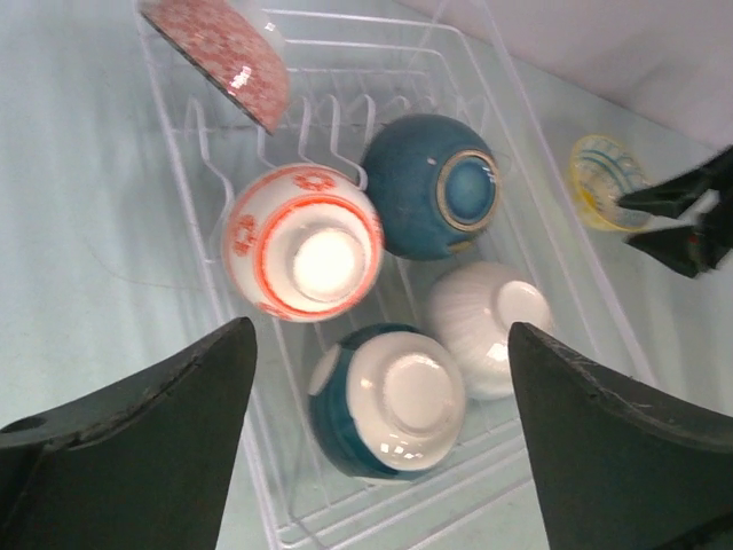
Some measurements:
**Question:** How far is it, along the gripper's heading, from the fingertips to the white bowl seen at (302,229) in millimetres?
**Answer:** 133 millimeters.

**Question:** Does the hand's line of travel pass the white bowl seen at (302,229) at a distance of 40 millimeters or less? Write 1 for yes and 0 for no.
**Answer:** 0

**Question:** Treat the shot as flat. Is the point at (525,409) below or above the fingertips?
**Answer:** Below.

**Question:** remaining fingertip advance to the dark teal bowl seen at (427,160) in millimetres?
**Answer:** 211 millimeters.

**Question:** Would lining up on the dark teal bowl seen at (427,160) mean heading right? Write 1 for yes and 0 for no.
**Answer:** 1

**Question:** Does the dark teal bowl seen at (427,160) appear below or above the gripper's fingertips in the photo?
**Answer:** Above.

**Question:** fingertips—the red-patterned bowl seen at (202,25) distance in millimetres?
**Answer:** 254 millimeters.

